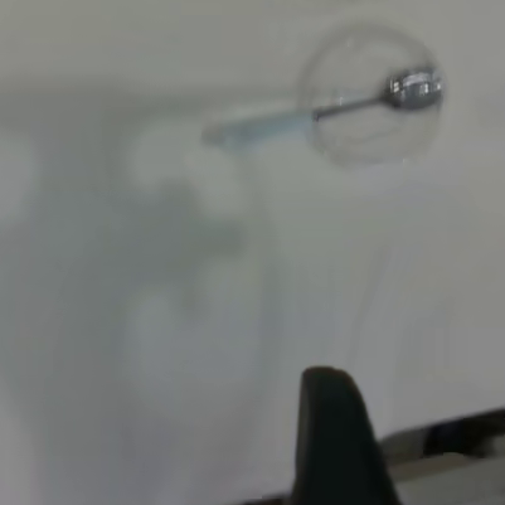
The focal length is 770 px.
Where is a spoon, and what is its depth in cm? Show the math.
Pixel: (412, 91)
Edge pixels: (203, 137), (443, 83)
Span in the image = √((443 − 203)² + (137 − 83)²) = 246 px
Real span ≈ 15.3 cm
Depth = focal length × real span ÷ span in the image = 770 × 15.3 ÷ 246 = 47.9 cm
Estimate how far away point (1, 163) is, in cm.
47.1
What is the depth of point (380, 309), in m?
0.50
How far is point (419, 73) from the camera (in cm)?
48.0
